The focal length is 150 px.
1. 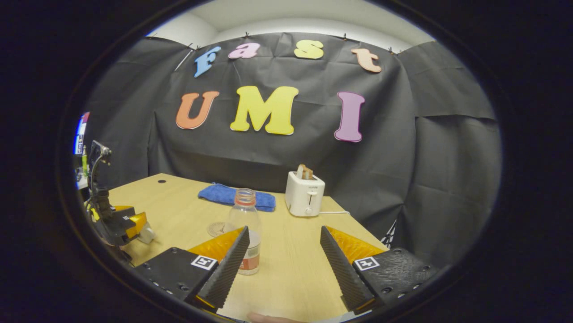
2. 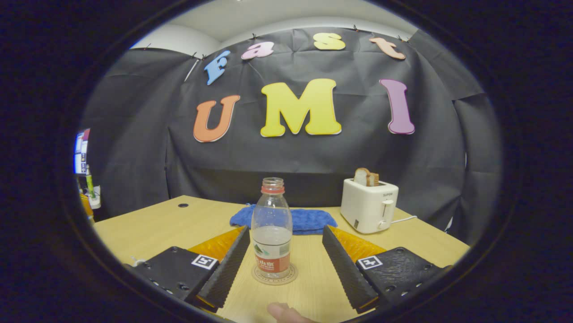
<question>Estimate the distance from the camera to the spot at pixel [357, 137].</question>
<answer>0.537 metres</answer>
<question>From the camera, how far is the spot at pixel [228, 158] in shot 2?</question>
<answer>0.697 metres</answer>
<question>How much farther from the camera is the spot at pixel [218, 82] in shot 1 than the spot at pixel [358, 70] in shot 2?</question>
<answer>0.238 metres</answer>
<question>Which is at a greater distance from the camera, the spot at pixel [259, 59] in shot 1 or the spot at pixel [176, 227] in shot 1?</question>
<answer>the spot at pixel [259, 59] in shot 1</answer>
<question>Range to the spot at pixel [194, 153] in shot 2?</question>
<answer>0.762 metres</answer>
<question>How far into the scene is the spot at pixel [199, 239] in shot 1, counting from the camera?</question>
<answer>0.297 metres</answer>
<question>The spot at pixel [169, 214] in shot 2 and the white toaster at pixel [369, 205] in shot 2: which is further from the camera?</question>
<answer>the spot at pixel [169, 214] in shot 2</answer>
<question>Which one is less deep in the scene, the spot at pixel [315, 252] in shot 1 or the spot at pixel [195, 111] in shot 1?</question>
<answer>the spot at pixel [315, 252] in shot 1</answer>
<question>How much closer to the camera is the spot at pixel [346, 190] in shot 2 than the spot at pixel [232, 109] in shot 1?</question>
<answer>0.249 metres</answer>
